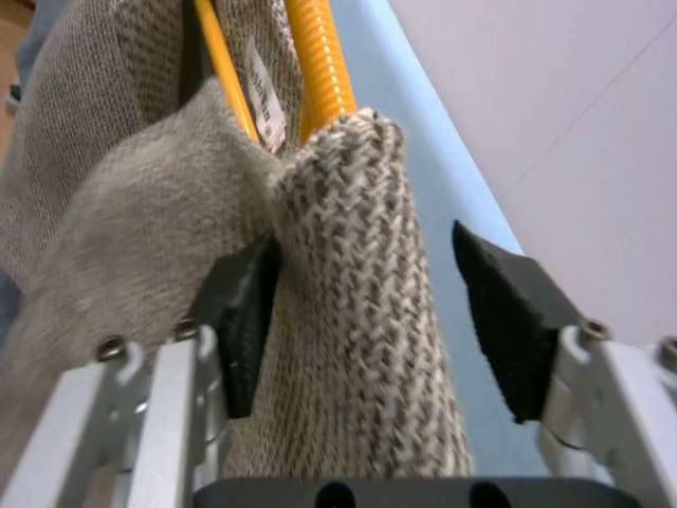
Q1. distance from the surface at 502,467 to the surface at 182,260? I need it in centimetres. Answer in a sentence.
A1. The vector from the surface at 502,467 to the surface at 182,260 has a length of 51.9 centimetres.

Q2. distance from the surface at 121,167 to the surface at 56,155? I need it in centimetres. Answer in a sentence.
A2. The vector from the surface at 121,167 to the surface at 56,155 has a length of 5.3 centimetres.

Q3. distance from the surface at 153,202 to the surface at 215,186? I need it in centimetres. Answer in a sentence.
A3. The vector from the surface at 153,202 to the surface at 215,186 has a length of 2.9 centimetres.

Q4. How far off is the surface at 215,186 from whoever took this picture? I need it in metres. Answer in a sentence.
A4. Relative to the camera, the surface at 215,186 sits at a depth of 0.142 metres.

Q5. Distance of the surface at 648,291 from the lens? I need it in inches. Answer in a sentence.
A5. The surface at 648,291 sits 20.1 inches from the camera.

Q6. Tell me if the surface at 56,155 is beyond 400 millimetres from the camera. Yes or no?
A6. No.

